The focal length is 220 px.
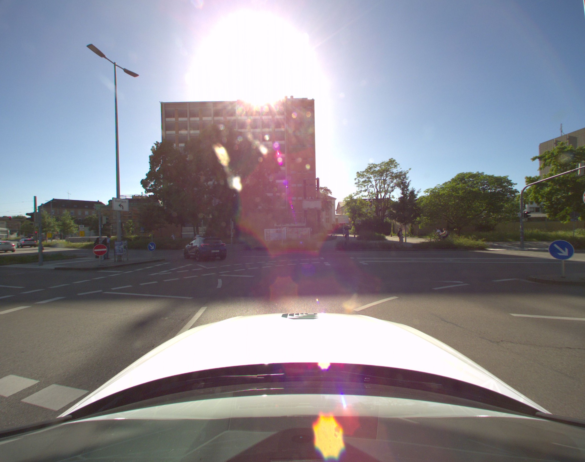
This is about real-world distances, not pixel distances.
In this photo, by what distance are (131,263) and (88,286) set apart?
6060 millimetres

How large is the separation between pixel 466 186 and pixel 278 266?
23965 mm

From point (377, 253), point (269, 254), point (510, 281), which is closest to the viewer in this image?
point (510, 281)

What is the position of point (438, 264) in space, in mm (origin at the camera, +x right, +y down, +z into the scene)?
(6817, 1655, 10524)

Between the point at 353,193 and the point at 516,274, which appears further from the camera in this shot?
the point at 353,193

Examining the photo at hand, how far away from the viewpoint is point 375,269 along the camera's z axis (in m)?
9.35

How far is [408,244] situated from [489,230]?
15.6m

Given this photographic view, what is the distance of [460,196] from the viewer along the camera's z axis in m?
23.1

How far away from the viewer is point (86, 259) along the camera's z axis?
16.5 meters

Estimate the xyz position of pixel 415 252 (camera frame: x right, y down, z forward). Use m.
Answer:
(9.26, 1.78, 17.09)

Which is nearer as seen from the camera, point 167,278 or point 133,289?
point 133,289

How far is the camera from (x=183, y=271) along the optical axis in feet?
31.9

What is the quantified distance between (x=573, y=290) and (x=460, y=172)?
26.7 m

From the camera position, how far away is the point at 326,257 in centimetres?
1507

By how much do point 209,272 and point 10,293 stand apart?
5573 millimetres

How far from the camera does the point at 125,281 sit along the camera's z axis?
26.0 feet

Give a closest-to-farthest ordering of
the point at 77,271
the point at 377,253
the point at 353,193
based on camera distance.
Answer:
the point at 77,271 → the point at 377,253 → the point at 353,193

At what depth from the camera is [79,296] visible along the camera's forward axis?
5949 mm

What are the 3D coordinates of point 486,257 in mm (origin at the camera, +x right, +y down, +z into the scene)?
(11316, 1643, 13075)

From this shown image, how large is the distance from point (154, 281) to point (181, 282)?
38.3 inches

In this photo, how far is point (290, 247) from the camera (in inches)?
888

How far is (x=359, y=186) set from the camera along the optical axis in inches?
2016

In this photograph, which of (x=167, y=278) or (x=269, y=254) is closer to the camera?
(x=167, y=278)
